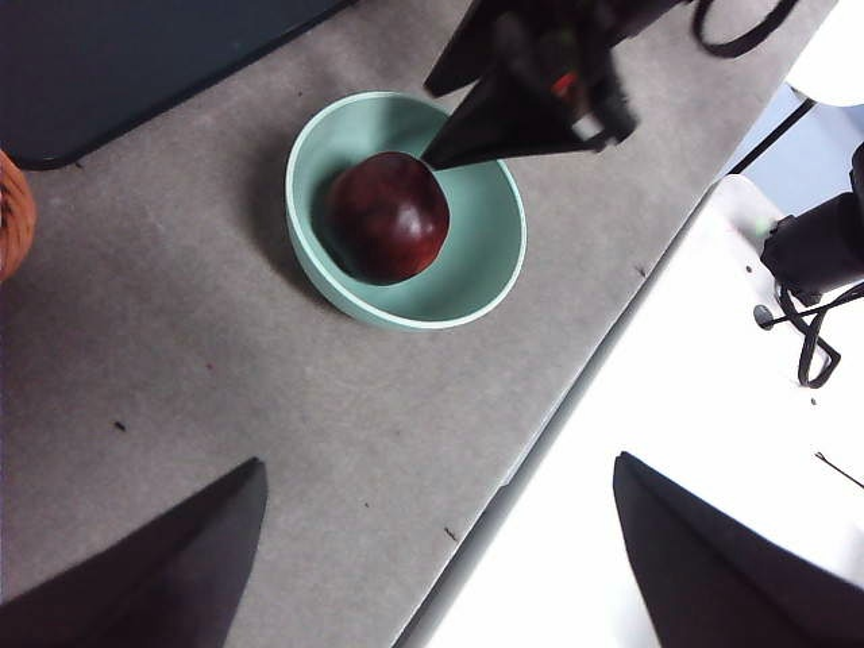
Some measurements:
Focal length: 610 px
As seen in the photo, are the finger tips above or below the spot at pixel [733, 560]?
above
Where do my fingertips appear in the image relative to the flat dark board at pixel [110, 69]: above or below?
below
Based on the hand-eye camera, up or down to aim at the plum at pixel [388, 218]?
up
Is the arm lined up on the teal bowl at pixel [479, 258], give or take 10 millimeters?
no
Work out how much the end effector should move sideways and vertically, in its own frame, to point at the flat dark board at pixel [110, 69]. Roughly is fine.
160 millimeters to the left, then 82 millimeters up
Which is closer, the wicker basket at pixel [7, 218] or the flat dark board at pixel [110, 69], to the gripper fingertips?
the wicker basket
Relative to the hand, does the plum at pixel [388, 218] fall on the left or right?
left
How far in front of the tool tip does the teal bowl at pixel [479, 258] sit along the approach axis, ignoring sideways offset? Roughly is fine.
approximately 214 millimeters
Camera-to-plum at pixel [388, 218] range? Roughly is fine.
approximately 280 millimeters
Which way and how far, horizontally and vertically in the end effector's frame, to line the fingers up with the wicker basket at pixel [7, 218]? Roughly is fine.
146 millimeters to the left, then 32 millimeters up
